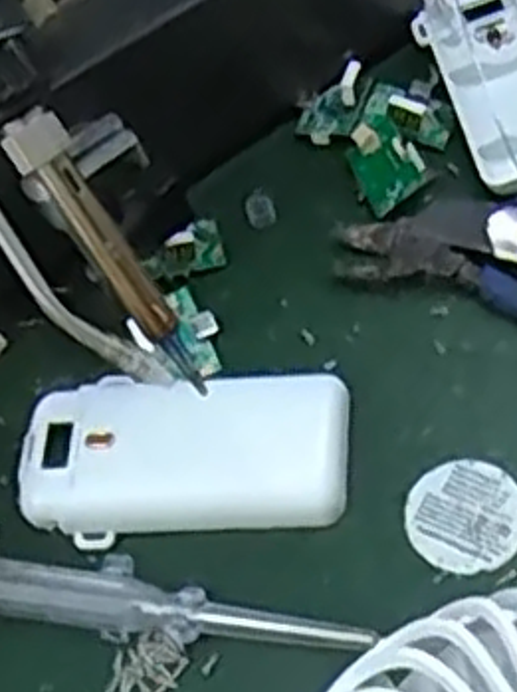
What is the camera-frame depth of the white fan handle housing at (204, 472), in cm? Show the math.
Edges: (17, 464), (349, 461)
Real span parallel to the image plane ≈ 9.5 cm
Apparent span = √((349 − 17)² + (464 − 461)²) = 332 px
Focal length ≈ 1200 px
Distance from the camera = focal length × real span / apparent span = 1200 × 9.5 / 332 = 34.3 cm
